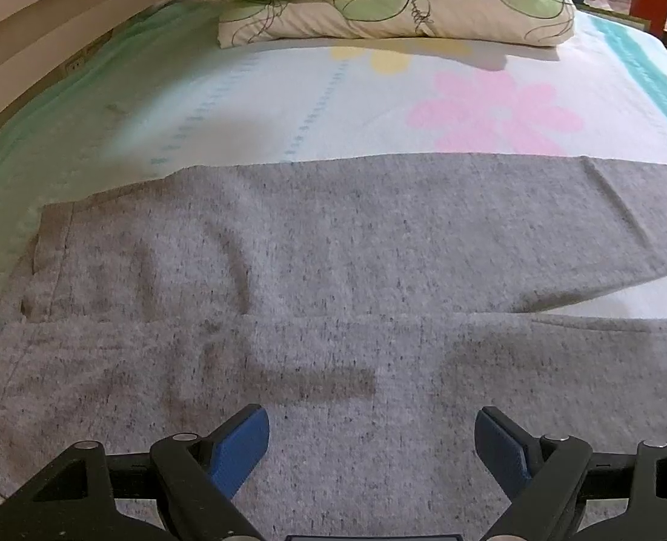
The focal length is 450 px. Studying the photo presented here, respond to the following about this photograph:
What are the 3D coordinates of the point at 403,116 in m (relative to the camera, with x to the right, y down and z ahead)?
(0.078, -0.180, 0.501)

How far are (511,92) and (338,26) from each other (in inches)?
12.63

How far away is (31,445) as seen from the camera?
0.776 feet

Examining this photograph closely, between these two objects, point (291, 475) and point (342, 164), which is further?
point (342, 164)

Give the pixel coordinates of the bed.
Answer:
(268, 106)

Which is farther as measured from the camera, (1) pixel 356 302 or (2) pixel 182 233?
(2) pixel 182 233

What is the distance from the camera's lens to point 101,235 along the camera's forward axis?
387 mm

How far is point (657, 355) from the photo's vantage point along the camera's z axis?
0.266 metres

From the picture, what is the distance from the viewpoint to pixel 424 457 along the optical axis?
9.23 inches

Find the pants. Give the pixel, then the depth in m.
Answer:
[352, 293], 0.323 m

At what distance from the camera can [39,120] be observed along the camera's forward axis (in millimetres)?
620

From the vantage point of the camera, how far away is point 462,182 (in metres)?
0.408

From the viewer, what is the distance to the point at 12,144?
574 millimetres

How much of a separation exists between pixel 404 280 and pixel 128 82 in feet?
2.046

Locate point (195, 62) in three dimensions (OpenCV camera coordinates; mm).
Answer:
(-239, -359, 693)

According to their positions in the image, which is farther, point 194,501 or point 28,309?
point 28,309

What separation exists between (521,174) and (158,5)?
1037mm

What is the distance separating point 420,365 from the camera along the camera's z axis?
27.4 cm

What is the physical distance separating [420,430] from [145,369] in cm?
17.8
